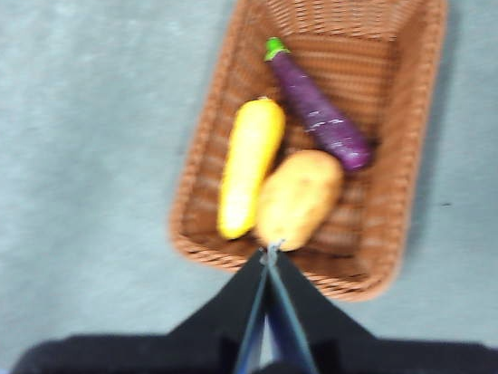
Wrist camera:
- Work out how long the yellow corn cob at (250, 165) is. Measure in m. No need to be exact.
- Looks like 0.13 m.
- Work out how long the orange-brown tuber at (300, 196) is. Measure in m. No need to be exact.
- Looks like 0.09 m.
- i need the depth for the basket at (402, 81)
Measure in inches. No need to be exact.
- Its depth is about 15 in.
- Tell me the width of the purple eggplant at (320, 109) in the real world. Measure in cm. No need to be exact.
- Roughly 3 cm.
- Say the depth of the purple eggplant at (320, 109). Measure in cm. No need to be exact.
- Maybe 36 cm.
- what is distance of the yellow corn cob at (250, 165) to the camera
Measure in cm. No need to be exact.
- That's 36 cm.
